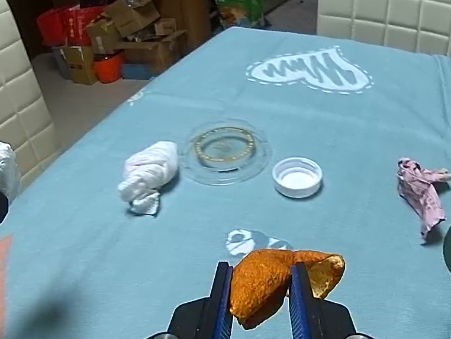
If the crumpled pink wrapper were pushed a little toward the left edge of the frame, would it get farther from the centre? no
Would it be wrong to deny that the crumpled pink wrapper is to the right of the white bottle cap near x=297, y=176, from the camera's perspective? yes
